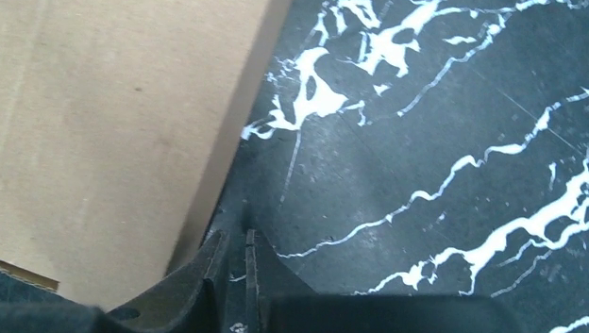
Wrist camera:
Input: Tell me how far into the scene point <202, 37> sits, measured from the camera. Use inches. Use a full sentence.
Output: The depth of point <202, 37> is 4.7 inches.
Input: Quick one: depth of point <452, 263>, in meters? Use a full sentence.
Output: From the lens, point <452, 263> is about 0.185 meters away.
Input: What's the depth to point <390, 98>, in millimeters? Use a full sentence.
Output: Seen from the camera, point <390, 98> lies at a depth of 176 millimeters.
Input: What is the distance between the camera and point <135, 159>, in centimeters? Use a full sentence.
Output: The camera sees point <135, 159> at a depth of 11.9 centimeters.
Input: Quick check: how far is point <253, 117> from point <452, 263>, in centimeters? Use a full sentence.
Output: As the crow flies, point <253, 117> to point <452, 263> is 10.8 centimeters.
